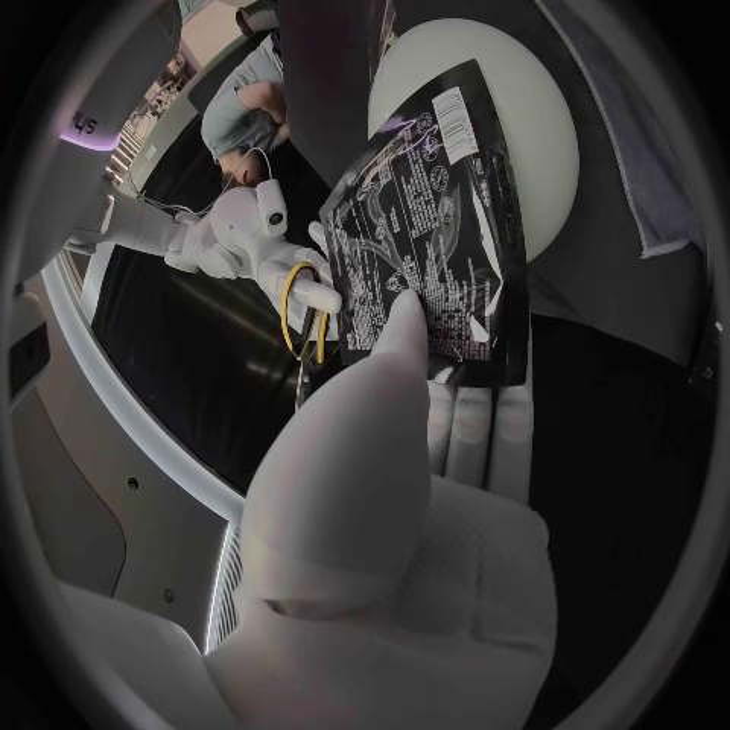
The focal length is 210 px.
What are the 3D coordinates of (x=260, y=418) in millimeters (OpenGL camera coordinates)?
(-707, -287, -1244)

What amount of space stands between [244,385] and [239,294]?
1.485ft

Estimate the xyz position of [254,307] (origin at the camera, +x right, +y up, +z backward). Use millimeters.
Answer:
(-641, 262, -1054)

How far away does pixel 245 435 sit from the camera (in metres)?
1.250

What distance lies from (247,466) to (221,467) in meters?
0.233

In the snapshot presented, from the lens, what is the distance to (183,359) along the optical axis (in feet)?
3.313

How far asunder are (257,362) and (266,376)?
0.291 ft

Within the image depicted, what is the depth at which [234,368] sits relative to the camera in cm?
111.4

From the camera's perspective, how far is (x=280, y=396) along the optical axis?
123.5 centimetres

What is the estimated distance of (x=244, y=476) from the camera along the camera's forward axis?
1.339 meters

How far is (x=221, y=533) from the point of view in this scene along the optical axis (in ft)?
3.392

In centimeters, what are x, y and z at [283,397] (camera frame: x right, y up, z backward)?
(-53.2, -16.6, -124.1)

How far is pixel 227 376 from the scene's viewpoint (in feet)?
3.654

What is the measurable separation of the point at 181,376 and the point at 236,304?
0.587m

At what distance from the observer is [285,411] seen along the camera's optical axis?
1267 mm

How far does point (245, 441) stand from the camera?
4.144 ft

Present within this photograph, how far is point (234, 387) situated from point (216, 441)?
16.76 inches

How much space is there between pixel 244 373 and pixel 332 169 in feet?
3.462
